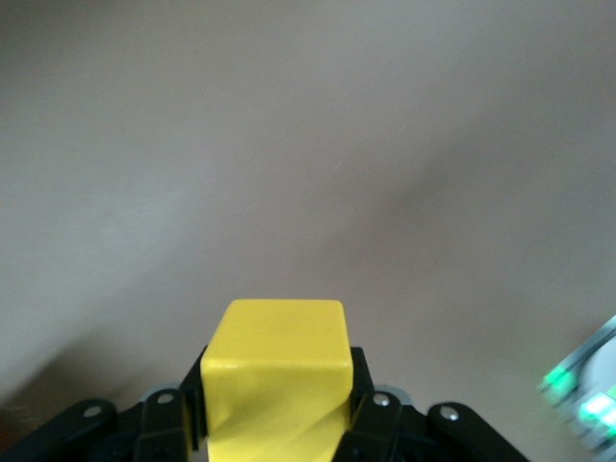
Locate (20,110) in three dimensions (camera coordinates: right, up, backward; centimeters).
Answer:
(-35.4, 14.9, -45.1)

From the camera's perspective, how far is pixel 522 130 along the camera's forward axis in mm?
523

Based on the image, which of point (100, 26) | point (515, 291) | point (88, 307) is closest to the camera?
point (100, 26)

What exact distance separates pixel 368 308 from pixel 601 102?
0.446 meters

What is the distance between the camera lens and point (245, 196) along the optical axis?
1.625ft

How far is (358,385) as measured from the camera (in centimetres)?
12.5

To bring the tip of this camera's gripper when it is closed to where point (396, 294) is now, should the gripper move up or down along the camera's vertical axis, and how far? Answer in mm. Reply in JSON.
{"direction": "down", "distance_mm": 29}

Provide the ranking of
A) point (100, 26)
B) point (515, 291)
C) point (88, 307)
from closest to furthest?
point (100, 26) → point (88, 307) → point (515, 291)

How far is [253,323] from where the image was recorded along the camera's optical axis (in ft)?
0.482

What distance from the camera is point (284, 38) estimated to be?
0.471 meters

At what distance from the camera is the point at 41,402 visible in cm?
50.6

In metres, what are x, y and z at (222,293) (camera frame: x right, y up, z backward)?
(-0.120, -0.083, -0.511)

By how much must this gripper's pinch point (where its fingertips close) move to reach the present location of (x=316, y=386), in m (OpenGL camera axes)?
(0.013, 0.009, 0.042)

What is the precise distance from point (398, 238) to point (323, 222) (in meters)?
0.110

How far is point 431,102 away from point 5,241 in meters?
0.586

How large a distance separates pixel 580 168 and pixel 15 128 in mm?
764

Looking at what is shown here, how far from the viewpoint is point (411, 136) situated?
508 millimetres

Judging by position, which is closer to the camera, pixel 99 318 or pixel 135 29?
pixel 135 29

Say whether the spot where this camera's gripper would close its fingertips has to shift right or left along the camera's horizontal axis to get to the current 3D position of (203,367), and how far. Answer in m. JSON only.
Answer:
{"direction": "left", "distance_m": 0.025}

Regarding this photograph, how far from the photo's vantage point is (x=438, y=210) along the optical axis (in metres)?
0.527

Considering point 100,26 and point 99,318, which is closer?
point 100,26

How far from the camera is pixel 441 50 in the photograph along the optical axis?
49.5 centimetres

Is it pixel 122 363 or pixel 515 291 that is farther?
pixel 515 291

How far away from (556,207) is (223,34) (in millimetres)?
525

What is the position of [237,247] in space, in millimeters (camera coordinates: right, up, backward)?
(-99, -21, -504)

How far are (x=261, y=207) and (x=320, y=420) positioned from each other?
393mm

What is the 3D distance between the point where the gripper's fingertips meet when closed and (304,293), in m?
0.361
